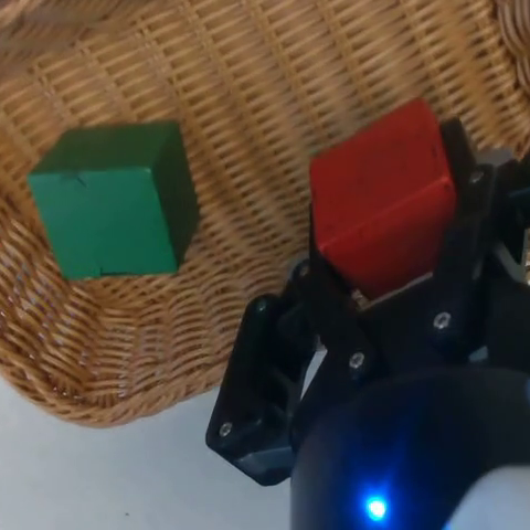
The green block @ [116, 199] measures 7.1 cm across.
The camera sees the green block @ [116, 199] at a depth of 26.6 cm.
